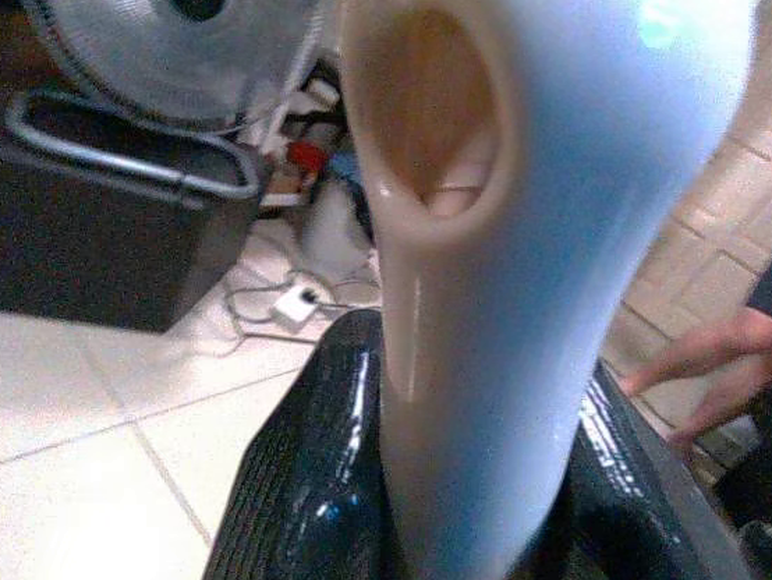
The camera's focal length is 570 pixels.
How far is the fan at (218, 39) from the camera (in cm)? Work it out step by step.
True span: about 39.2 cm
Edge pixels: (43, 39), (317, 39)
Span in the image = 317 - 43 = 274 px
Depth = focal length * true span / span in the image = 570 * 39.2 / 274 = 81.5 cm
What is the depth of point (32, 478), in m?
0.753
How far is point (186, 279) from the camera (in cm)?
97.9
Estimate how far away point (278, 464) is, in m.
0.059
